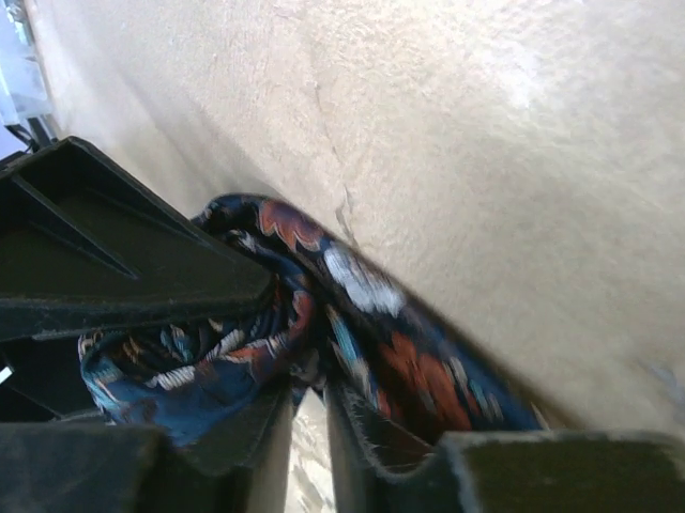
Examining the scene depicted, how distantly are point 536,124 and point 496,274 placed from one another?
2.9 centimetres

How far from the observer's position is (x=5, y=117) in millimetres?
421

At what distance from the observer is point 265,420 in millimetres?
98

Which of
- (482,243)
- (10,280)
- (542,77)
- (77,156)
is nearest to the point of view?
(542,77)

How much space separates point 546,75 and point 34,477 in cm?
7.7

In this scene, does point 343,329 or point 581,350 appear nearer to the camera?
point 581,350

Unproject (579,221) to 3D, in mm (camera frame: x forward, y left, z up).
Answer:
(74, -37, 5)

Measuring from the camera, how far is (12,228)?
5.14 inches

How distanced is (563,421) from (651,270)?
0.122 feet

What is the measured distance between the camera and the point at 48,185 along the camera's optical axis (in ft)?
0.454

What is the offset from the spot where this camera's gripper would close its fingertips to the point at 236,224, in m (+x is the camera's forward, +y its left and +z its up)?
(0.009, 0.024, 0.048)

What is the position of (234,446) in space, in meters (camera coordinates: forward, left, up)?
(0.079, 0.019, -0.033)

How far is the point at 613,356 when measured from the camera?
0.078m

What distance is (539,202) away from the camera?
7.8cm

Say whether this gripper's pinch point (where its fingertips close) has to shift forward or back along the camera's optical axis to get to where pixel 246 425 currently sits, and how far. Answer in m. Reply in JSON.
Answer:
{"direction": "back", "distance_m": 0.054}

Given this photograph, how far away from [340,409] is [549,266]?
0.188 feet

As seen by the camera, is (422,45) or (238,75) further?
(238,75)

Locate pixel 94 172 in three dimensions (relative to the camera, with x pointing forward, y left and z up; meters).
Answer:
(0.143, 0.079, 0.027)

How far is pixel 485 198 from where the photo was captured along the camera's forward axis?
86 millimetres

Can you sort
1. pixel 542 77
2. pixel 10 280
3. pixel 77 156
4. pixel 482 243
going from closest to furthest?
pixel 542 77 < pixel 482 243 < pixel 10 280 < pixel 77 156

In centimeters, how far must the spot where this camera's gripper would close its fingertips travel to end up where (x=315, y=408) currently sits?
4.9

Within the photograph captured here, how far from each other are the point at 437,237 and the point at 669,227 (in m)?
0.042

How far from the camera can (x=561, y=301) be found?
0.082 metres

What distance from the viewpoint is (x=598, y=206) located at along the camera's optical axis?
0.071 m

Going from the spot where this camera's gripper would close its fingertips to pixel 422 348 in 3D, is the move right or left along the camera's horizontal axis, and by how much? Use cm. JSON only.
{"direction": "right", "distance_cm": 3.0}

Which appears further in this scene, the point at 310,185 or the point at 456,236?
the point at 310,185

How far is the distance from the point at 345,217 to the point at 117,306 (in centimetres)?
6.5
